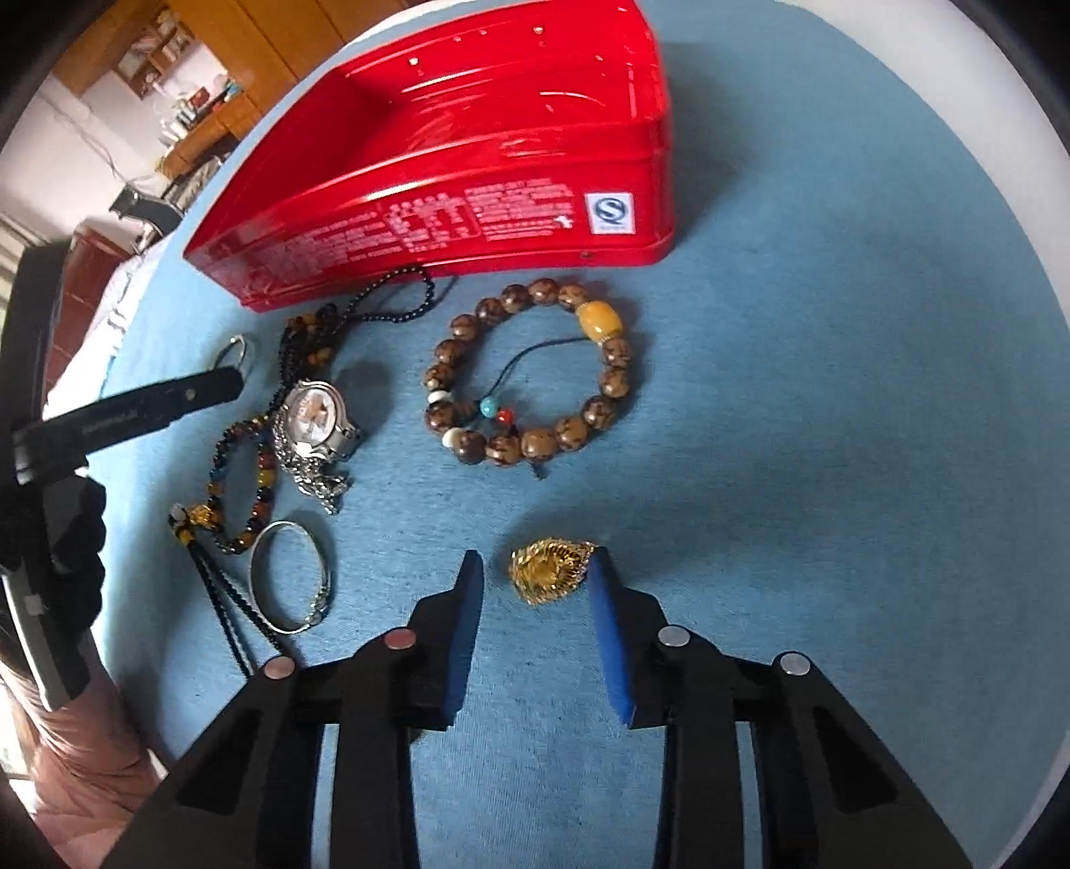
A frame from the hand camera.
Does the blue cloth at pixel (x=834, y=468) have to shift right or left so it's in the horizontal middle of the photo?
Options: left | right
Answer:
left
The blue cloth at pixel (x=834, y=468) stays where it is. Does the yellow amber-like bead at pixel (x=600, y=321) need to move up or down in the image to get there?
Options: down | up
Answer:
down
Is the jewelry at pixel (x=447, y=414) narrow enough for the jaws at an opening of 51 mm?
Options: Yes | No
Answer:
No
